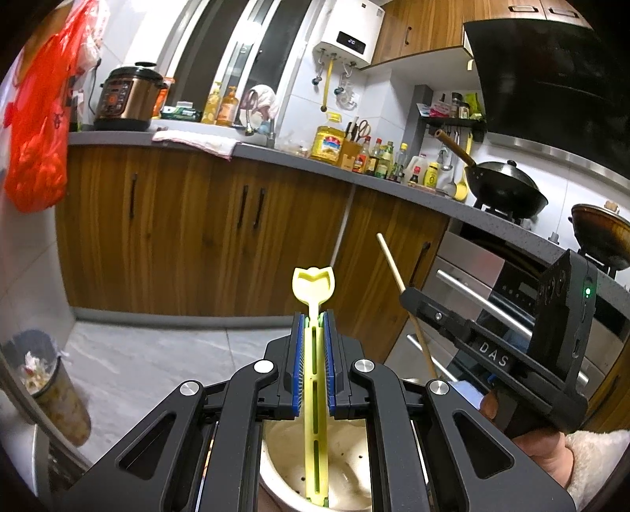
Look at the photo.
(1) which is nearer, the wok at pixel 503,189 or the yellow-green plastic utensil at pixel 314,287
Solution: yellow-green plastic utensil
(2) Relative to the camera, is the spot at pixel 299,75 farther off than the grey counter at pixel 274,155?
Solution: Yep
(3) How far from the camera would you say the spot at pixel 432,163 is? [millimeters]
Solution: 1158
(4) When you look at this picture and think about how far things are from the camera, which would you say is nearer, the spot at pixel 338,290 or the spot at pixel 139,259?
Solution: spot at pixel 139,259
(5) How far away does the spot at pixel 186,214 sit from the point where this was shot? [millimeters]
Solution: 741
